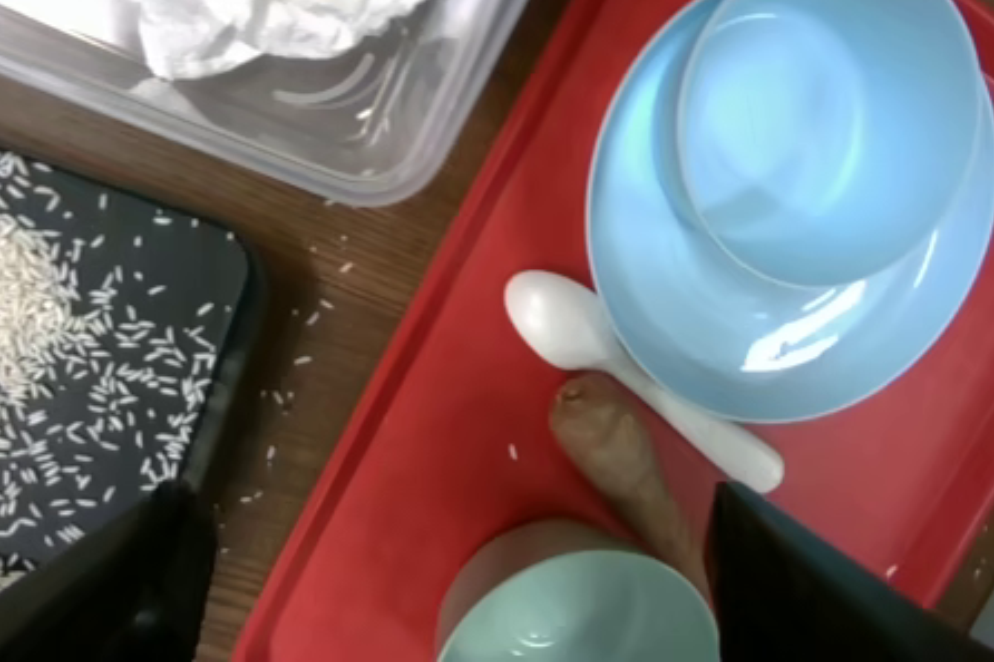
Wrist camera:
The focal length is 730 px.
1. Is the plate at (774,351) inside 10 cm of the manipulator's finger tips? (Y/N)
N
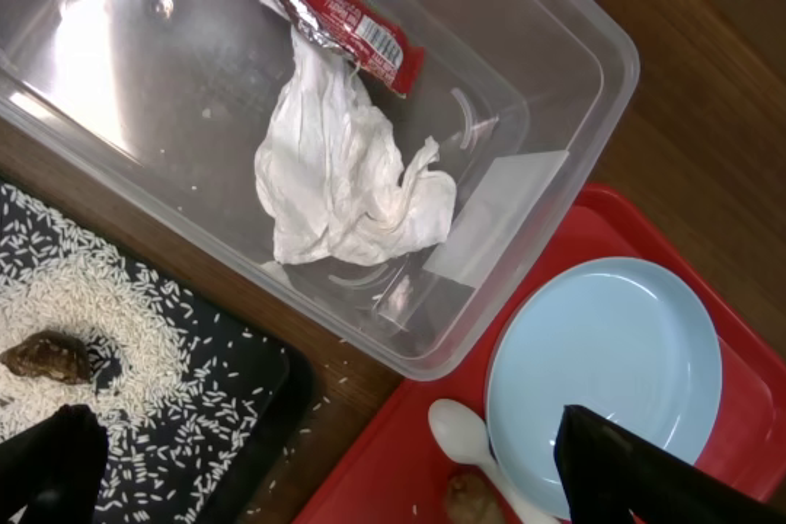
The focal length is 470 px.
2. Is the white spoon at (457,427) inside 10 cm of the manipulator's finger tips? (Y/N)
N
